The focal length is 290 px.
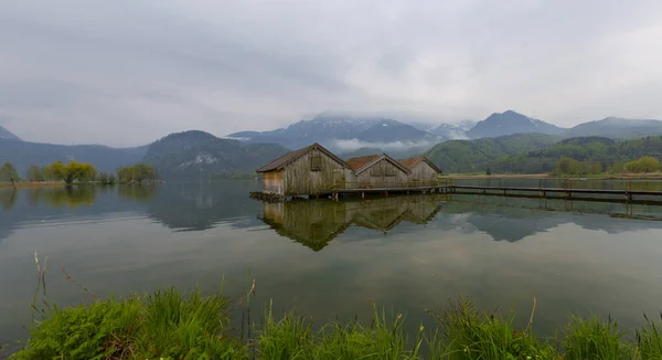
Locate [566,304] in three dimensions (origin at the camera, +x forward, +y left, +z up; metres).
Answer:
(8.04, -6.64, -3.50)

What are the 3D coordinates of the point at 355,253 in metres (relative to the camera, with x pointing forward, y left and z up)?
(12.98, -1.13, -3.34)

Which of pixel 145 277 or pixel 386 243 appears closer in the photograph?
pixel 145 277

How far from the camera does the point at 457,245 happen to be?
14234mm

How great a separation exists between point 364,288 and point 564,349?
16.4 ft

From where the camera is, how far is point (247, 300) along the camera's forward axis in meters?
7.88

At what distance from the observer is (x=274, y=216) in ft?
81.5

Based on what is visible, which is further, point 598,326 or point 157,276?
point 157,276

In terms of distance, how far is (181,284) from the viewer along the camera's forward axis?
978 cm

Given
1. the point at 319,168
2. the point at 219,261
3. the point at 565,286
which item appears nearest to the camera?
the point at 565,286

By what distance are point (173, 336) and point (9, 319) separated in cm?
667

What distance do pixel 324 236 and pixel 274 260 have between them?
4704 mm

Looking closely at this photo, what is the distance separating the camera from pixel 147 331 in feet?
15.7

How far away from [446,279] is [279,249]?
787cm

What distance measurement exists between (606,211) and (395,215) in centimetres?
1889

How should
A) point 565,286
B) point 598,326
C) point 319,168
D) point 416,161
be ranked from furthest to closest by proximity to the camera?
point 416,161 → point 319,168 → point 565,286 → point 598,326

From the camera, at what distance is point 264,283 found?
9.74 m

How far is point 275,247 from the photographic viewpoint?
14438 mm

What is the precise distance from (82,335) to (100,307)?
74cm

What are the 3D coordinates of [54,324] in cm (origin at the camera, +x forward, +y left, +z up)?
(451, 437, -228)

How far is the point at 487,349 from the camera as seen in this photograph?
4.54 m

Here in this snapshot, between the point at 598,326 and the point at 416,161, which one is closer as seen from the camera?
the point at 598,326

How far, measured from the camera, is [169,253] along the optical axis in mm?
13766
